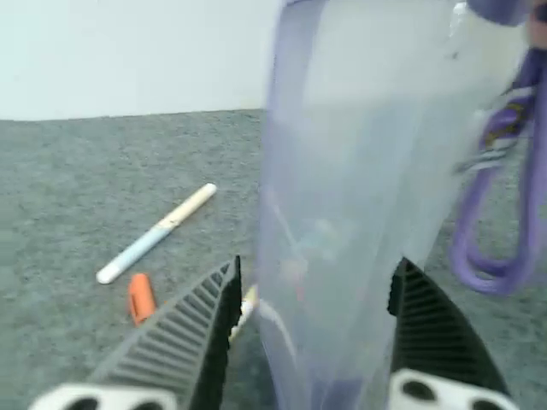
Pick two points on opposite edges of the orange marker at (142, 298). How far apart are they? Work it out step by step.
Physical span ≈ 1.7 cm
Edge pixels: (129, 300), (153, 298)
Span in the image = √((153 − 129)² + (300 − 298)²) = 24 px
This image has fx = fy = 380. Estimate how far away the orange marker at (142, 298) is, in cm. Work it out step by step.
Depth = focal length × physical span / span in the image = 380 × 1.7 / 24 = 26.9 cm
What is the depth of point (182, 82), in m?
0.47
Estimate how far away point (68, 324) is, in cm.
26.6
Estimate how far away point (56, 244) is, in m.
0.32
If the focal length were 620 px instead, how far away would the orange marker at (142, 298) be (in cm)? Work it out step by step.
Depth = focal length × physical span / span in the image = 620 × 1.7 / 24 = 43.9 cm
